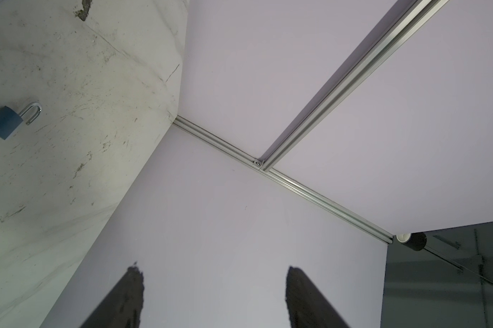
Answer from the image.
Distance between end-effector fingertips and the small blue padlock near (4, 120)?
Answer: ~25.2 cm
